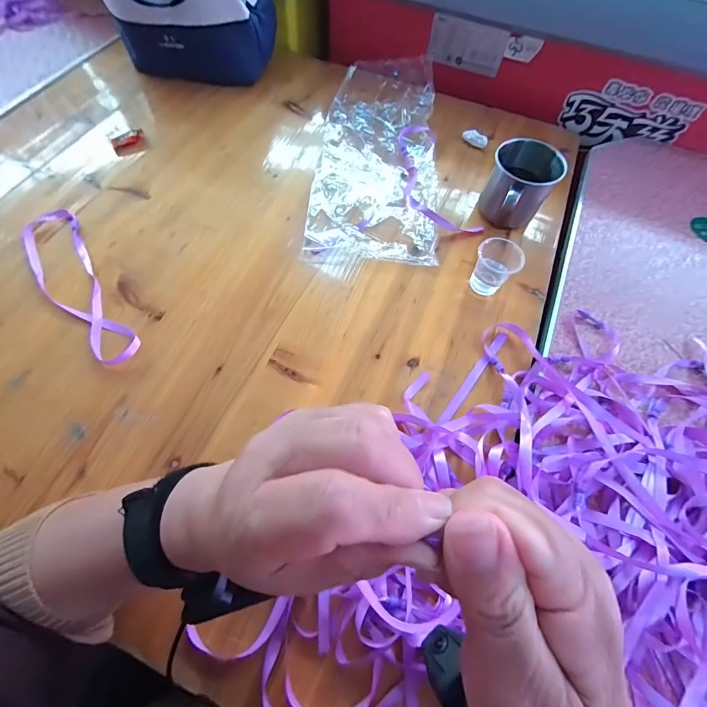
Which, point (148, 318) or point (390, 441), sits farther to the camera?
point (148, 318)

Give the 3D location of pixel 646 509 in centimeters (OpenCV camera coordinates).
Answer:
(25.6, 13.6, 33.0)

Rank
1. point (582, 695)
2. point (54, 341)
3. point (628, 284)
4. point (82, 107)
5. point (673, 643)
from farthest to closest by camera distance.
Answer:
point (82, 107) > point (628, 284) > point (54, 341) > point (673, 643) > point (582, 695)

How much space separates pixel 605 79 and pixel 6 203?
34.74 inches

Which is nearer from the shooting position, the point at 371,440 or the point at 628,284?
the point at 371,440

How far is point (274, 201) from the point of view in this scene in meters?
0.500

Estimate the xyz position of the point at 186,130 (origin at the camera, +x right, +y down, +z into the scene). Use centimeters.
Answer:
(-26.2, -34.9, 56.1)

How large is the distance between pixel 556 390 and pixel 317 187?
390mm

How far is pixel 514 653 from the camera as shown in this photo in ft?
0.359

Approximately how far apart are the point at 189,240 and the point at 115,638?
1.336ft

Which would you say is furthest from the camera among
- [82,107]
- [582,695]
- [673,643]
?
[82,107]

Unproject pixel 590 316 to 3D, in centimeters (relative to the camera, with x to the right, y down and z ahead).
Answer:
(27.9, -4.4, 44.1)

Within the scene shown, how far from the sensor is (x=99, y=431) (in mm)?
350

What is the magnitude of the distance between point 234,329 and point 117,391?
13.2 cm

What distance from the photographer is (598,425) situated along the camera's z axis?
363 millimetres

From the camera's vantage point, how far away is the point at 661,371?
414mm

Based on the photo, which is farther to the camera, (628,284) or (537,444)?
(628,284)

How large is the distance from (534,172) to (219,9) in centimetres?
50.6

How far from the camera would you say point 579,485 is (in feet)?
1.118

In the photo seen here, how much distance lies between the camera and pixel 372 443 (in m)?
0.119

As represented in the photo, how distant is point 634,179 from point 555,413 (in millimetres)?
436

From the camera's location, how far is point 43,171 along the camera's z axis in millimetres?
496

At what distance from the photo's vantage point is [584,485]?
1.112ft
